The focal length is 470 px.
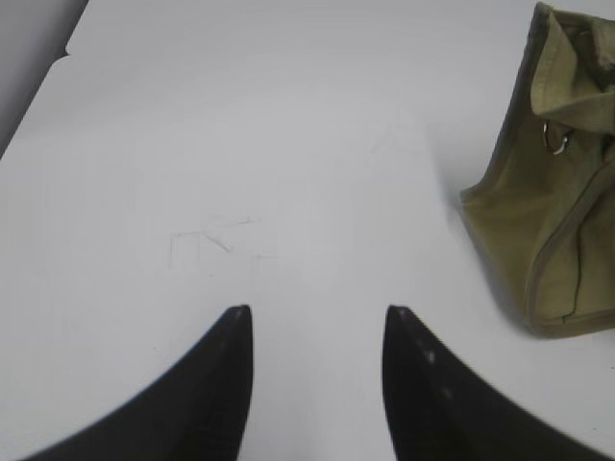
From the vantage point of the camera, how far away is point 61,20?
74.3 cm

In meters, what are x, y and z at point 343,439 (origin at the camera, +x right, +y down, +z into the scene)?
(0.025, 0.155, 0.329)

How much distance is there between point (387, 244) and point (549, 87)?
0.623ft

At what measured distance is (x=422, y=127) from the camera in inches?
21.73

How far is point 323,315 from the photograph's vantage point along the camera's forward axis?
393 millimetres

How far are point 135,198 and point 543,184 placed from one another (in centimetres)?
38.1

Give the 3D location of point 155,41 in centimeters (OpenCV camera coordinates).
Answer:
(-22.6, -25.7, 70.6)

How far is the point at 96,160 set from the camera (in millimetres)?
532

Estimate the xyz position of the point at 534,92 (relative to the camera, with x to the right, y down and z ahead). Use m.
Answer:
(0.147, -0.079, 0.309)

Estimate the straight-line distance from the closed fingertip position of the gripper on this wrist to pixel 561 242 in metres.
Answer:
0.261

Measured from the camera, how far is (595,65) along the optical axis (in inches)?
12.28

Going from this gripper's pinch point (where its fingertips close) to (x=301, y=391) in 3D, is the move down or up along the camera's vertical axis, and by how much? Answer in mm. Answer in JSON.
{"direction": "down", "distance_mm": 96}

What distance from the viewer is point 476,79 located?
2.010ft

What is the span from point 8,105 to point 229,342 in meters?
0.657

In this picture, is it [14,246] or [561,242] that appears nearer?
[561,242]

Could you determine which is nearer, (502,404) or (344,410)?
(502,404)

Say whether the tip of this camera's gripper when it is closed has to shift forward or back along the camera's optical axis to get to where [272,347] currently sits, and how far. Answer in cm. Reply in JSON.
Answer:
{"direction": "forward", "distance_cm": 25.6}

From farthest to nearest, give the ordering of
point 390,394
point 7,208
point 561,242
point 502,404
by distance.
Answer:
1. point 7,208
2. point 561,242
3. point 390,394
4. point 502,404

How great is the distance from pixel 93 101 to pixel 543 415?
59.1 centimetres

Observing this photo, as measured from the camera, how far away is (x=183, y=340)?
0.383 meters

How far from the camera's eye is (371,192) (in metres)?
0.485

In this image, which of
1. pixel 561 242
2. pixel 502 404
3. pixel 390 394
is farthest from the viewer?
pixel 561 242

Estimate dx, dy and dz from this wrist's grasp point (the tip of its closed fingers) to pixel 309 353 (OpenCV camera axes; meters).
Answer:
(-0.001, 0.074, 0.252)

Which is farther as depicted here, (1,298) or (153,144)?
(153,144)

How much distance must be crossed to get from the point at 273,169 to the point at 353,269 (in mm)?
155

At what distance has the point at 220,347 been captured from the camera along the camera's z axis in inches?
3.70

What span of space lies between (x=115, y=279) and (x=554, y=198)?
1.212ft
